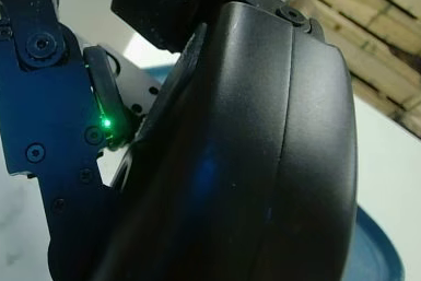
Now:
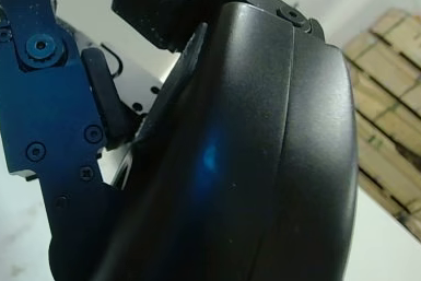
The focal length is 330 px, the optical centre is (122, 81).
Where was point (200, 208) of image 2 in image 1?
on the gripper
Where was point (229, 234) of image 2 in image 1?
on the gripper
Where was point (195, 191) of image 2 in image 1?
on the gripper
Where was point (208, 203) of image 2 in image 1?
on the gripper
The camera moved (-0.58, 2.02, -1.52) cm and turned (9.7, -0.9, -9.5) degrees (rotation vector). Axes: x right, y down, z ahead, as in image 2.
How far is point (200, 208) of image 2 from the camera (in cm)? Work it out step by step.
In image 1: it moves with the camera, so can't triangulate
Depth: about 5.2 cm
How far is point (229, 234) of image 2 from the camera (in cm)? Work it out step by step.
In image 1: it moves with the camera, so can't triangulate
Depth: about 5.1 cm
